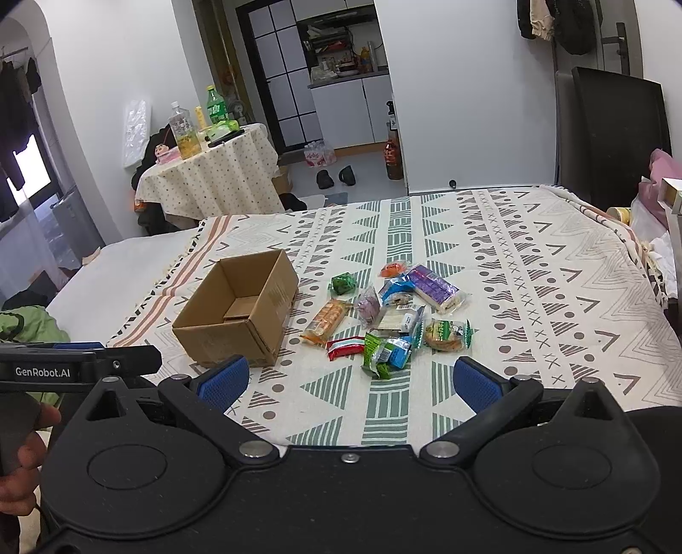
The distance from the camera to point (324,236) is 79 cm.
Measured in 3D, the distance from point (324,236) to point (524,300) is 50 cm.
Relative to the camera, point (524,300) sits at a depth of 46 cm.
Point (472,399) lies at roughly 11 cm from the camera.
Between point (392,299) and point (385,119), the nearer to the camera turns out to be point (392,299).
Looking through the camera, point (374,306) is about 49 cm away.
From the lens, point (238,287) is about 62 cm away.
